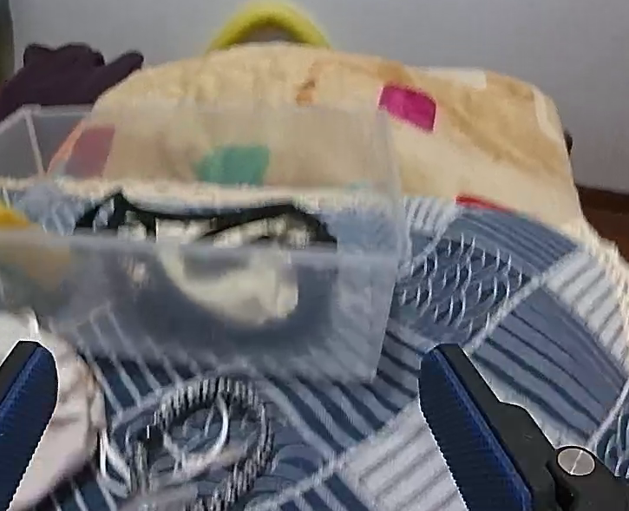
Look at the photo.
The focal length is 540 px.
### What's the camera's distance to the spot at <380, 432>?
21.7 centimeters

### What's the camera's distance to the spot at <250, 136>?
34.5 centimeters

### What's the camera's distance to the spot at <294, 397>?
23.1 centimeters

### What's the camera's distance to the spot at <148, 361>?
24.5 centimeters

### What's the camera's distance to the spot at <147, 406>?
22.4 centimeters

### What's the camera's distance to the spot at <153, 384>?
23.4 centimeters

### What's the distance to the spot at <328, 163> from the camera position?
35.6 centimeters

